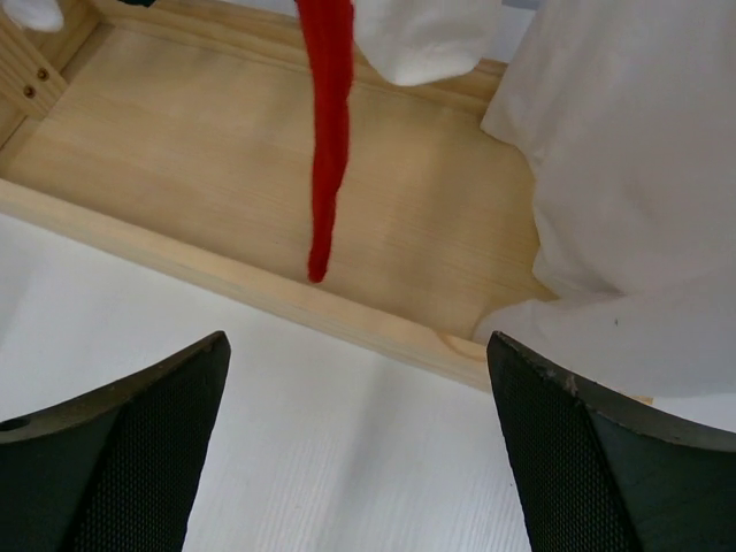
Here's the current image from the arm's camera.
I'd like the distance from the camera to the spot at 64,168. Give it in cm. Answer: ~40 cm
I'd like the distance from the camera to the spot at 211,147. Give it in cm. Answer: ~39 cm
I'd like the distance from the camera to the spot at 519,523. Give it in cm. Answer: ~28 cm
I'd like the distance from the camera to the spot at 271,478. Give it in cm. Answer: ~30 cm
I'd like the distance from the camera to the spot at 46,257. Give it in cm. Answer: ~37 cm
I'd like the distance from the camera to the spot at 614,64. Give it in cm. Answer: ~22 cm
